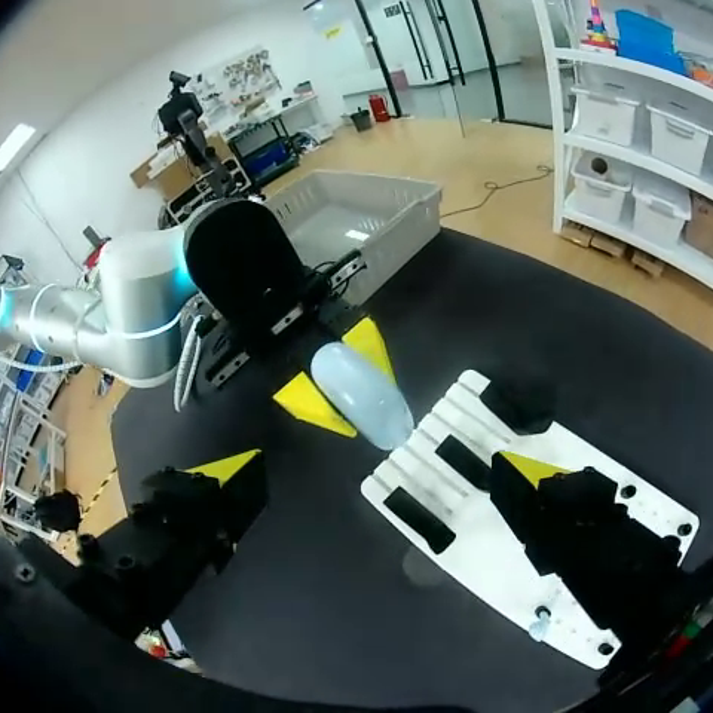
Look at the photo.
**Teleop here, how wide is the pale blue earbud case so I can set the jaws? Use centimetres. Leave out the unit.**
2.5

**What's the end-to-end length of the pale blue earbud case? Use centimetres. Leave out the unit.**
5.5

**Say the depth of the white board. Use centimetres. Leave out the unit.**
19.7

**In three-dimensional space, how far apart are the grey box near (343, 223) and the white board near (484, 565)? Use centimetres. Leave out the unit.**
56.0

